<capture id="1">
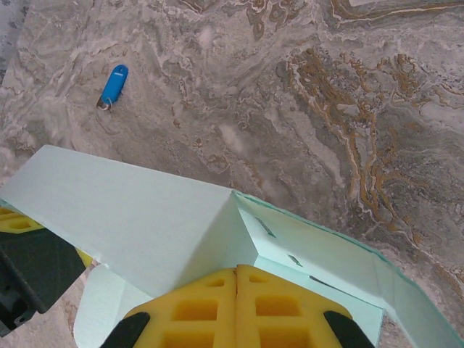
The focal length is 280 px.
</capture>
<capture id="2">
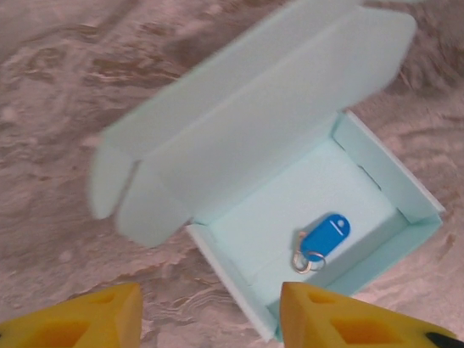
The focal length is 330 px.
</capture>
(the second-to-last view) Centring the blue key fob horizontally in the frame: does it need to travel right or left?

Right.

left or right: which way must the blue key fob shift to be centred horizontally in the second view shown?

Left.

